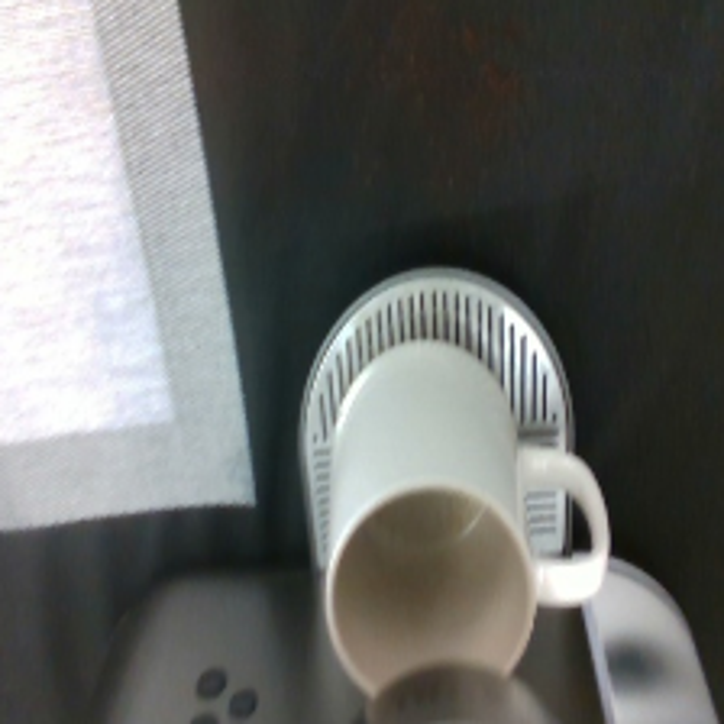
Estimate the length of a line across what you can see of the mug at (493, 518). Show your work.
Physical span: about 13.2 cm
Endpoints: (331, 518), (606, 518)
Apparent span = 606 - 331 = 275 px
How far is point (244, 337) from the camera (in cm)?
44.4
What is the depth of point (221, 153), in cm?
40.8
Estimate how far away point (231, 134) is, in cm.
40.4
